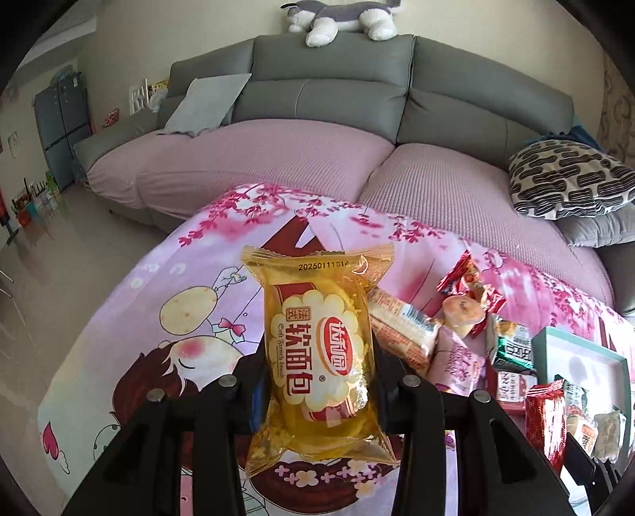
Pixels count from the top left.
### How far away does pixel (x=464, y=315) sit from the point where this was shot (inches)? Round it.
Close to 8 in.

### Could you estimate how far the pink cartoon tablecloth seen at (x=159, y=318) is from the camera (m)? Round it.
Looks like 0.22 m.

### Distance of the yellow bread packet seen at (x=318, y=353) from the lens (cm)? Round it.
Roughly 8 cm.

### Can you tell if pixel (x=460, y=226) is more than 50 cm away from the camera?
No.

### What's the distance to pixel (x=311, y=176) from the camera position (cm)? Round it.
50 cm, roughly.

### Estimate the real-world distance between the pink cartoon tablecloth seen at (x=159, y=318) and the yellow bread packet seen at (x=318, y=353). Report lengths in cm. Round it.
Roughly 22 cm.

